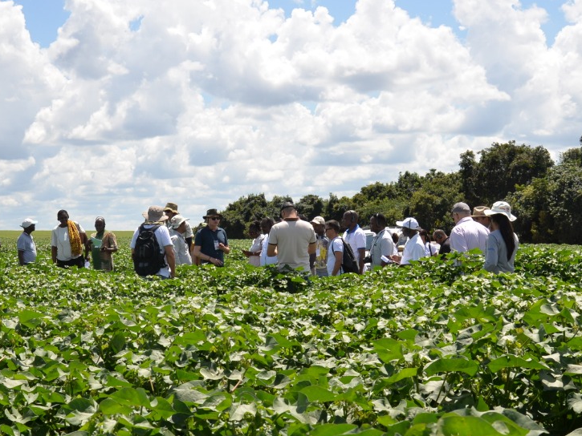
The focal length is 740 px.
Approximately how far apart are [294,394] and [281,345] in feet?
4.98

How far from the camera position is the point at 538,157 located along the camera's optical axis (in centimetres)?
6632

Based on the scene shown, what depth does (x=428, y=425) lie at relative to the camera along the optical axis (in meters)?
2.12

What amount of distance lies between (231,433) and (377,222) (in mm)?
11609

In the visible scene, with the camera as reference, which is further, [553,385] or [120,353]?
[120,353]

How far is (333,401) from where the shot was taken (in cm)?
305

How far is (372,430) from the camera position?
6.33ft

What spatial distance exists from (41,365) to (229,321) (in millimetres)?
1969

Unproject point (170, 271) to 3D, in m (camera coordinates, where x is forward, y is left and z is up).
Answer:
(11.57, 1.90, -0.84)

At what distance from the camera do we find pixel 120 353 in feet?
14.9

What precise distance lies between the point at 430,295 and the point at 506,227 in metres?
2.69

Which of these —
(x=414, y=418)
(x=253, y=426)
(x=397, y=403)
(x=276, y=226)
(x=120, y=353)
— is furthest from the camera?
(x=276, y=226)

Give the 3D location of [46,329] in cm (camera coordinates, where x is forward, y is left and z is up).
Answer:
(554, 187, -85)

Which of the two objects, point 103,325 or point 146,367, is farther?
point 103,325

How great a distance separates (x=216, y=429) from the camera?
2848 millimetres

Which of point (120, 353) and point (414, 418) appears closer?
point (414, 418)

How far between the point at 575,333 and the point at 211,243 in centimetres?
1022

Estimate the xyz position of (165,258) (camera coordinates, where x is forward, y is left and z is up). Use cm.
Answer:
(1183, 202, -66)

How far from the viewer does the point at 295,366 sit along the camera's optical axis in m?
4.67

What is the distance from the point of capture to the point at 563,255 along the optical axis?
46.1ft

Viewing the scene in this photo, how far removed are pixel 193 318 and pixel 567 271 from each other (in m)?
9.39

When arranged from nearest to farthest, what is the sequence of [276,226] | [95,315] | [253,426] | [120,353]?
[253,426], [120,353], [95,315], [276,226]

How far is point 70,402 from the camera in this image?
297cm
